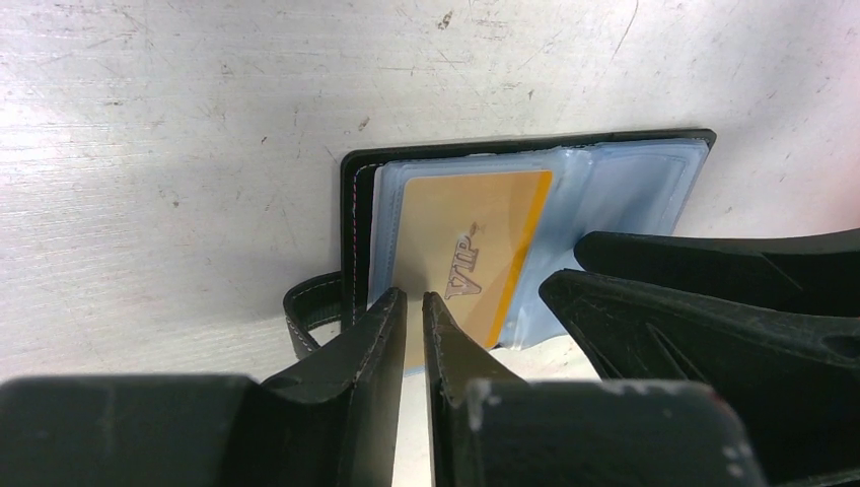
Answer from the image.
Depth-wise, along the approach, the gold card at x=470, y=213 lies in front of the fingers by 0.8 in.
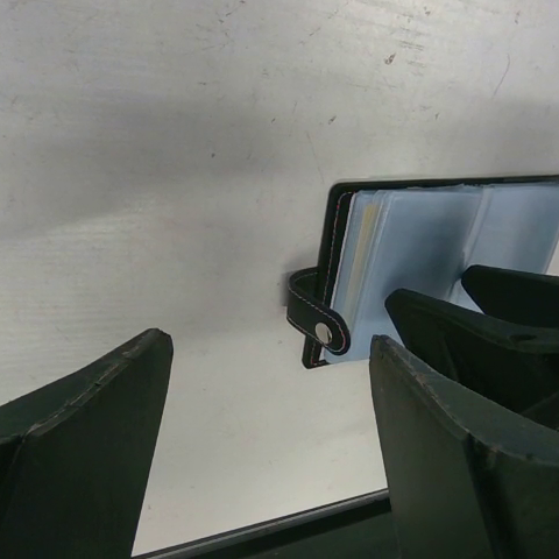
Depth-wise, along the approach, the card holder at x=409, y=230 lies in front of the fingers by 3.7 in.
